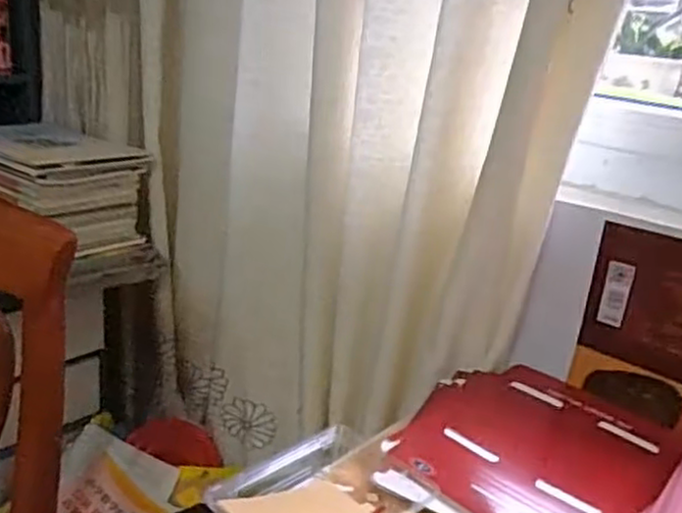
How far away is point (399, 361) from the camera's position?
0.932 metres

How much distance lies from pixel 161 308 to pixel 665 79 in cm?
91.6

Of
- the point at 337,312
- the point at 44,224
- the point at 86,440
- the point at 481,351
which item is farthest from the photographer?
the point at 86,440

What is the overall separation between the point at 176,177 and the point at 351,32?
1.471ft

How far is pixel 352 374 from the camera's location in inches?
40.64

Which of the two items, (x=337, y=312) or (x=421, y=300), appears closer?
(x=421, y=300)

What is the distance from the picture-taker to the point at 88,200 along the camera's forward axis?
1.043m

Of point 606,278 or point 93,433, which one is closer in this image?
point 606,278

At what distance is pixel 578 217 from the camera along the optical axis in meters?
0.809

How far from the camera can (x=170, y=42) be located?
112.8 centimetres

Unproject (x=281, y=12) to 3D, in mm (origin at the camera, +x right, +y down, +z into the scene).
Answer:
(-83, -326, 981)

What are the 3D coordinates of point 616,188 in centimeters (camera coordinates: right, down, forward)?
(31.4, -7.5, 88.1)

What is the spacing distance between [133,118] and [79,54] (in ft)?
0.472

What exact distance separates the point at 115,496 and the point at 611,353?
0.849 m

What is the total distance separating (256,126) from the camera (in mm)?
1026

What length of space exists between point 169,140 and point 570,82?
26.65 inches

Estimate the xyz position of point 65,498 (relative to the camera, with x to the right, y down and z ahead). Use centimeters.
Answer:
(-47.8, 42.1, 116.4)

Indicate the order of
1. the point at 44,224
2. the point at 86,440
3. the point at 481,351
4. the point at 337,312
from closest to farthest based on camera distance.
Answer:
the point at 44,224
the point at 481,351
the point at 337,312
the point at 86,440

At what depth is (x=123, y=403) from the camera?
1.372 meters

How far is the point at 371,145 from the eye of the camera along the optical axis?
90.4cm

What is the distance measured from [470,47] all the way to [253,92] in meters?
0.338

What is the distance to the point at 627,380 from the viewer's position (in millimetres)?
851

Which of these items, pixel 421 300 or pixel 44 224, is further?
pixel 421 300
